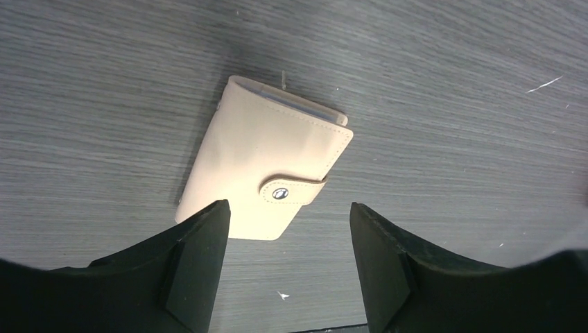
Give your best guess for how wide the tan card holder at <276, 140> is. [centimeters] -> Somewhere near 7.9 cm.
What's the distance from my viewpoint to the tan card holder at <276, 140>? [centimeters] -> Roughly 16.5 cm.
